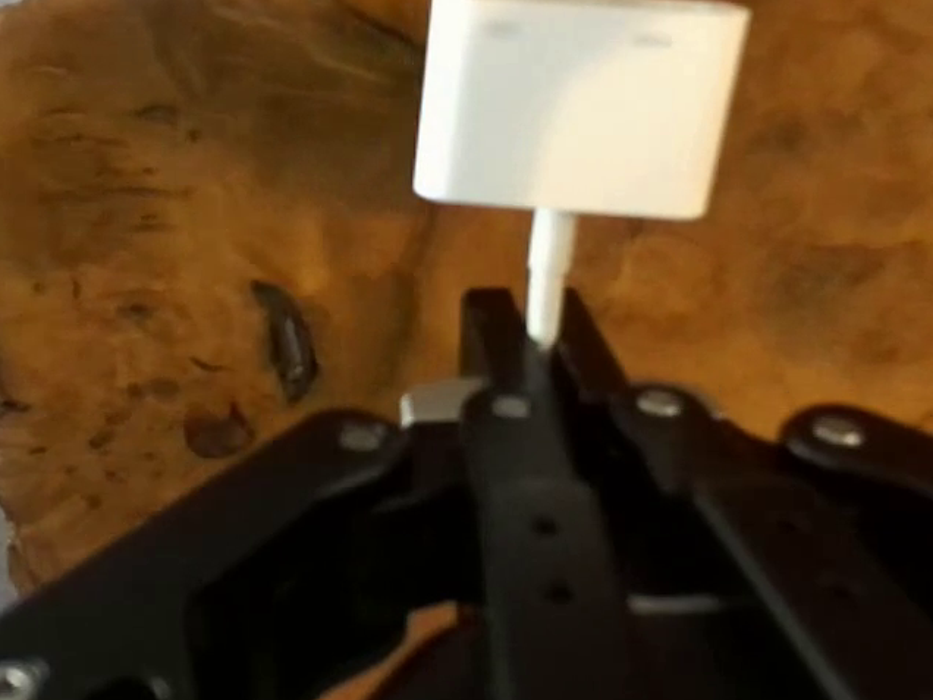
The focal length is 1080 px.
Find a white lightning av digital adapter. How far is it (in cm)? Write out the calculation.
Location: (577, 100)
Edges: (416, 153), (712, 185)
Span in the image = sqrt((712 - 416)^2 + (185 - 153)^2) = 298 px
Actual span ≈ 3.7 cm
Depth = focal length * actual span / span in the image = 1080 * 3.7 / 298 = 13.4 cm
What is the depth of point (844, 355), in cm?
22.0
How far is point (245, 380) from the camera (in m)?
0.21
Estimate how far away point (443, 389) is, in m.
0.15
